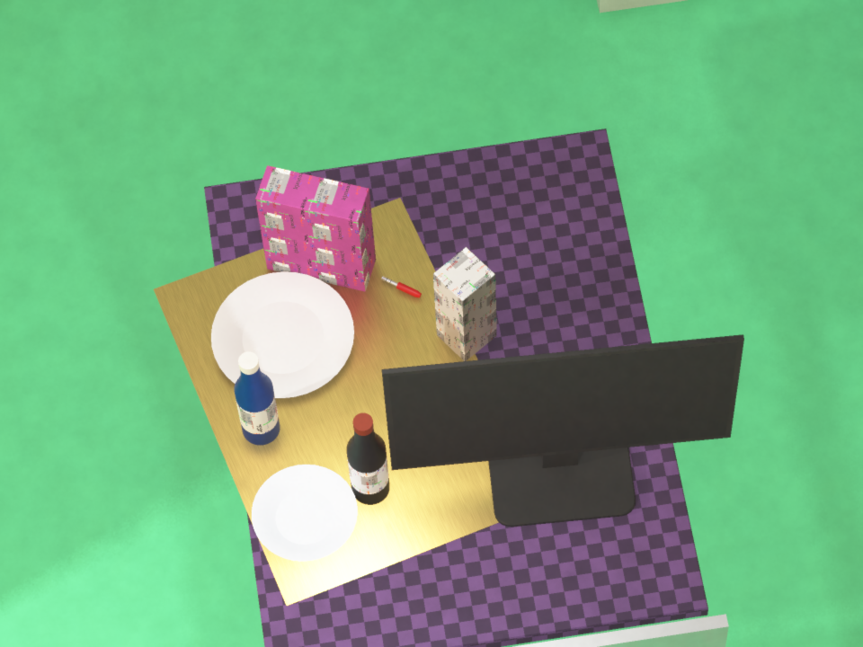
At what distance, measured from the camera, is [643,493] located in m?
4.43

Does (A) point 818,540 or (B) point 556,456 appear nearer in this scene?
(B) point 556,456

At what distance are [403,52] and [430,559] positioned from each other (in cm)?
151.0

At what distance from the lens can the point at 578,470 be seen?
4.44m

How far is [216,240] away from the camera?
467.0 cm

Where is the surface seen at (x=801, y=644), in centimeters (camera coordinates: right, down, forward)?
(64.7, 56.2, 499.3)

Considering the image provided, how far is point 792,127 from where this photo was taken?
5496 millimetres

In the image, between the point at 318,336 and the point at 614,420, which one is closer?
the point at 614,420

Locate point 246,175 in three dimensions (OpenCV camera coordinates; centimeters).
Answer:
(-35.5, -28.4, 548.3)

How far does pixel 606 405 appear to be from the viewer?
4.25 meters

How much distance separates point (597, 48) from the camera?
5.59 metres

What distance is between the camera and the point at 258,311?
15.090 ft

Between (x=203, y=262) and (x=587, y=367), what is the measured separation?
1.43 m

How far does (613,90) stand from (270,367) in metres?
1.28

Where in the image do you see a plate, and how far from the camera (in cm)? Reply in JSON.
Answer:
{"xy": [304, 512], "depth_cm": 442.8}

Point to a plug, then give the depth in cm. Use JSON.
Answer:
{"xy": [403, 288], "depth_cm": 460.4}

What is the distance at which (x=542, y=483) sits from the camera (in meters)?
4.43

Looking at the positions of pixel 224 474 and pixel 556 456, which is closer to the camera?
pixel 556 456

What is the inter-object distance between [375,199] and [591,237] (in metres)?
0.36
